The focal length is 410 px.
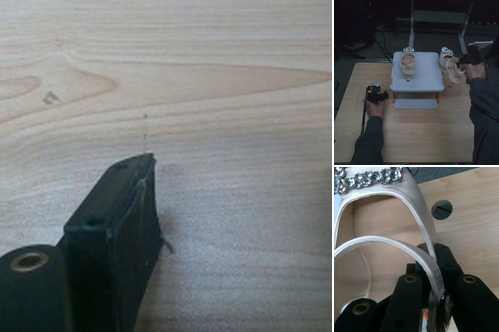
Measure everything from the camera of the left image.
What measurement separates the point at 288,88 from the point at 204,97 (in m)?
0.028

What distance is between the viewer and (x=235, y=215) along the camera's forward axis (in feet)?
0.358

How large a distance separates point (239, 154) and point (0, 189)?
0.226 ft

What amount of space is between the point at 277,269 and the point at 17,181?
7.6cm

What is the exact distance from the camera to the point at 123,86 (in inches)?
5.36

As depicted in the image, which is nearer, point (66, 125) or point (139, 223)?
point (139, 223)

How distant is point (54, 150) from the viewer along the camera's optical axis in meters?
0.126

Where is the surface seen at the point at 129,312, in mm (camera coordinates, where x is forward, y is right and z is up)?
(76, -7, -27)

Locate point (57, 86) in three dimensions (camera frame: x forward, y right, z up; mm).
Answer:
(139, -35, 26)

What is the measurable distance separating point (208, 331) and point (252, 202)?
3.6 centimetres

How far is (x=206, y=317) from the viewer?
9.7 cm

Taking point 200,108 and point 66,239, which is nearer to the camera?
point 66,239

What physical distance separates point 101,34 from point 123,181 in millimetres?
83

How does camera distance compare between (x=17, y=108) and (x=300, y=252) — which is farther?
(x=17, y=108)

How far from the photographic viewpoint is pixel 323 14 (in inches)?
5.71

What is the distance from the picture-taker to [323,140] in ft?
0.386

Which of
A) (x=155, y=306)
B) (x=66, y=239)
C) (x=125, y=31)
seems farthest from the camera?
(x=125, y=31)

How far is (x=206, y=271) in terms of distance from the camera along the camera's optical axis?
102 millimetres

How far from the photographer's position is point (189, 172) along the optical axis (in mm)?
117

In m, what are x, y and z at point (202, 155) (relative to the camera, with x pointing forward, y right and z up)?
(0.120, 0.011, 0.003)

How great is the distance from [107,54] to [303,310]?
10.3 centimetres

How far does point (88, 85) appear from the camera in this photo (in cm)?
13.8

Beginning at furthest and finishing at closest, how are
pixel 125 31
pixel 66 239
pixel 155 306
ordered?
pixel 125 31 > pixel 155 306 > pixel 66 239
